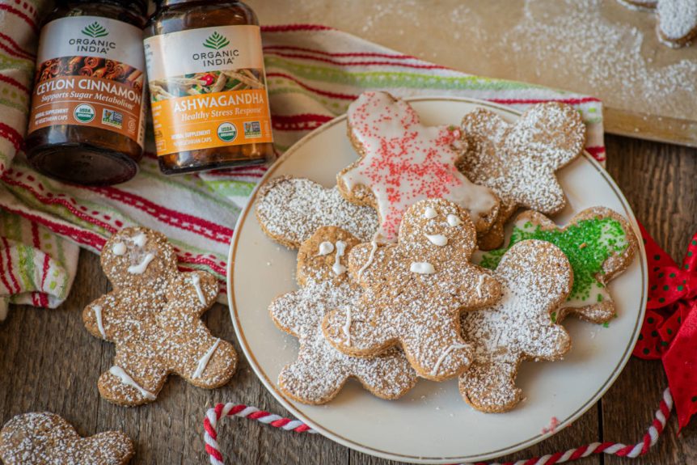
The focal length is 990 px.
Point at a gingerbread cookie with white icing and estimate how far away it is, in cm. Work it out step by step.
Location: (416, 293)
Edge pixels: (376, 354), (462, 209)
Apparent span = √((462 − 376)² + (354 − 209)²) = 169 px
Physical span ≈ 8.3 cm
Distance from the camera = focal length × physical span / apparent span = 990 × 8.3 / 169 = 48.6 cm
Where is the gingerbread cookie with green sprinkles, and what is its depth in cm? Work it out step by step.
Location: (585, 254)
Edge pixels: (515, 223), (618, 273)
Apparent span = √((618 − 515)² + (273 − 223)²) = 114 px
Physical span ≈ 5.9 cm
Distance from the camera = focal length × physical span / apparent span = 990 × 5.9 / 114 = 51.2 cm
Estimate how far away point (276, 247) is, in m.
0.533
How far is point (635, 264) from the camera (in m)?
0.516
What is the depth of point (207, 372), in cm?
52.1
